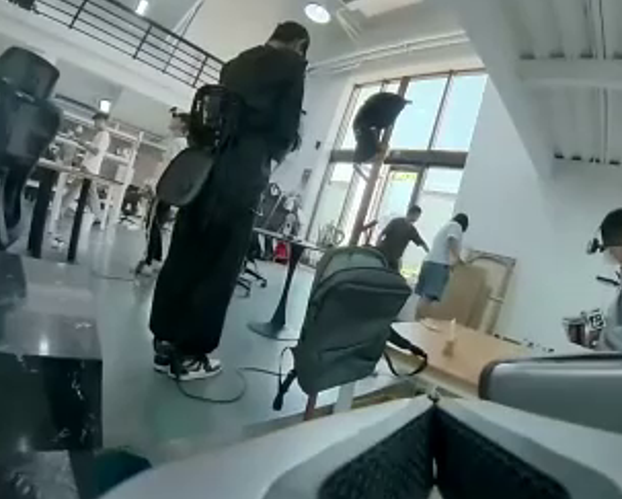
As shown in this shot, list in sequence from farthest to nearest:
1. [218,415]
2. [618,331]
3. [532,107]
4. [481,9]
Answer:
[532,107] → [481,9] → [218,415] → [618,331]

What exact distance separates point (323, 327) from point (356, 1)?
582.0cm

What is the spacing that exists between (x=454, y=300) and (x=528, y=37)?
10.214 ft

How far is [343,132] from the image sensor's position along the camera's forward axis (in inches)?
242.62

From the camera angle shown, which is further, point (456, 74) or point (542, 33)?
point (456, 74)

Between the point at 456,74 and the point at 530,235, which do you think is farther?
the point at 456,74

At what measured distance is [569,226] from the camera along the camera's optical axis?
2.722 metres

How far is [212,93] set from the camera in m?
1.311

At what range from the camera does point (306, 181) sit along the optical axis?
6429mm

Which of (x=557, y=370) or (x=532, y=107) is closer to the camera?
(x=557, y=370)

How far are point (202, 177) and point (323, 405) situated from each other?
116.7 centimetres

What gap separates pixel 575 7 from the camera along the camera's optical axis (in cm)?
110.6

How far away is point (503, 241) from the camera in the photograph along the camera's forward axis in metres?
3.339

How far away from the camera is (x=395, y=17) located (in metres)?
4.757

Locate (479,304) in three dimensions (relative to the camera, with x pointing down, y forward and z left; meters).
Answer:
(0.719, 3.399, -2.028)

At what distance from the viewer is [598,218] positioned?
2.470 m

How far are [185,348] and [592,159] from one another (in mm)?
4220

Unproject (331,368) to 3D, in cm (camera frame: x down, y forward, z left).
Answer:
(35.7, 91.9, -4.8)

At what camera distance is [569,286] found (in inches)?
103.44

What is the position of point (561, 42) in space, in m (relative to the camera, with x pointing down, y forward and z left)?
(-1.513, 1.418, -1.609)

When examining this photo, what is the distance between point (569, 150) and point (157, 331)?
4.114m

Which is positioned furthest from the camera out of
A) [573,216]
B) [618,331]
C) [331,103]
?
[331,103]

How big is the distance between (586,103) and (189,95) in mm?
6416
